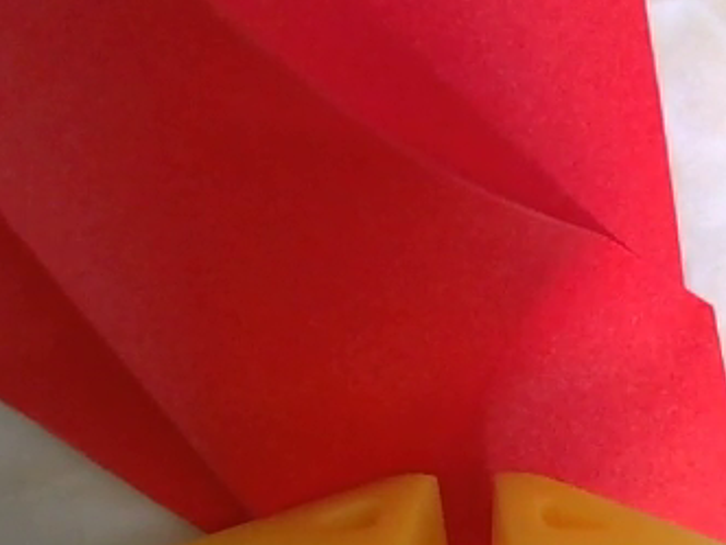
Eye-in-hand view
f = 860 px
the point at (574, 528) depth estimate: 3.0 inches
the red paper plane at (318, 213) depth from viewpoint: 3.1 inches
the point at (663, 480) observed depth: 4.3 inches
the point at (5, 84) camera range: 2.5 inches
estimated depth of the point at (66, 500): 3.0 inches
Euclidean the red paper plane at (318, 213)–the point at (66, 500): 1.2 inches
